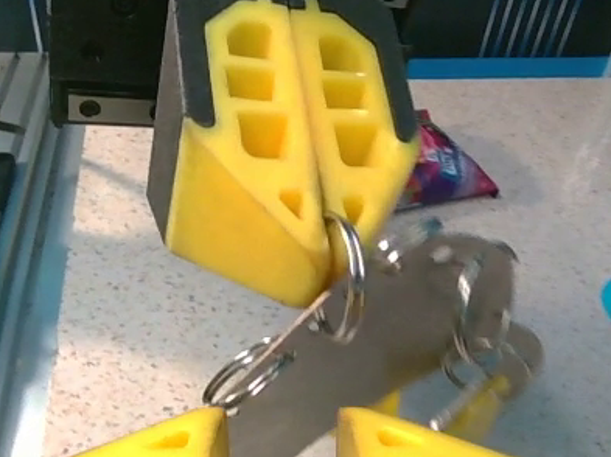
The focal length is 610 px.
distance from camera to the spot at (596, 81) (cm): 75.0
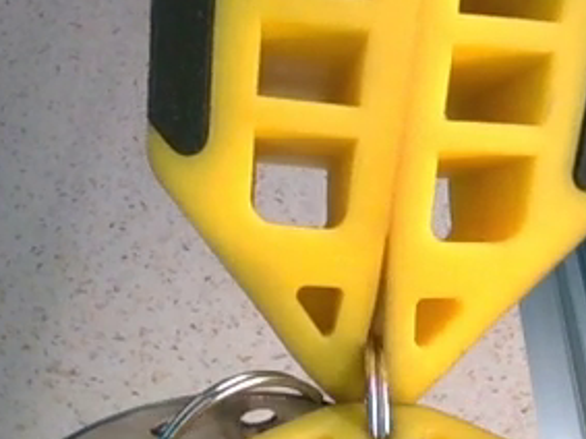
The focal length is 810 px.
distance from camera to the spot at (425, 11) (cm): 7.8
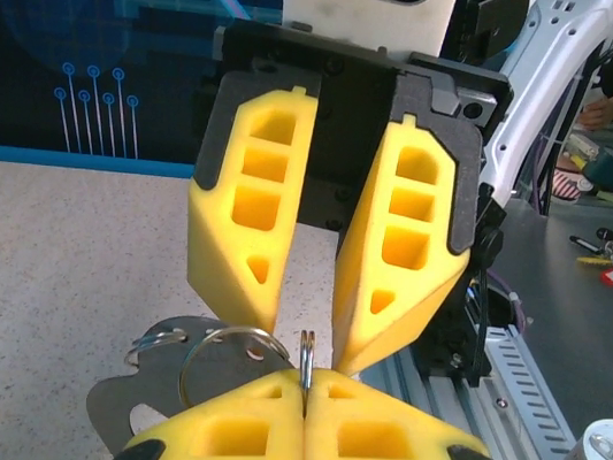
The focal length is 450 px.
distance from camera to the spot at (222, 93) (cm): 11.6
